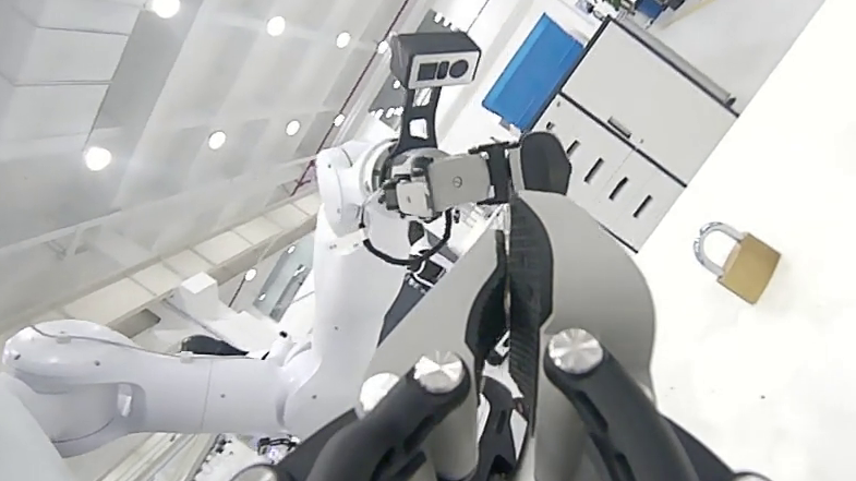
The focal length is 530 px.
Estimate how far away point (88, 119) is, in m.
3.422
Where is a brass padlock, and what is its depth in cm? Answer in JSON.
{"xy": [750, 265], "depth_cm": 38.4}
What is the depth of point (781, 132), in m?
0.501
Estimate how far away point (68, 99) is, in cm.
319.2
